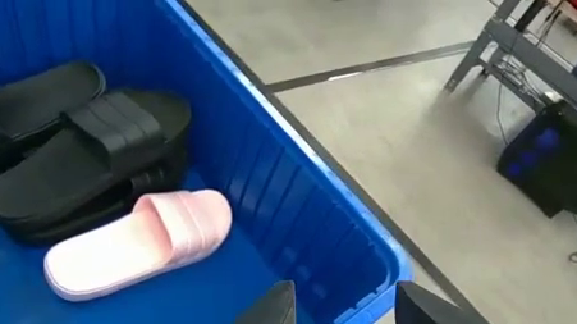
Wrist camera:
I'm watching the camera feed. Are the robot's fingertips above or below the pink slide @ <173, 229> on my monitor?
below
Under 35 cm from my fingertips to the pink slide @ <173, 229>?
no
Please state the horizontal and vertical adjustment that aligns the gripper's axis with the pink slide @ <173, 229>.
left: 18.6 cm / down: 13.1 cm
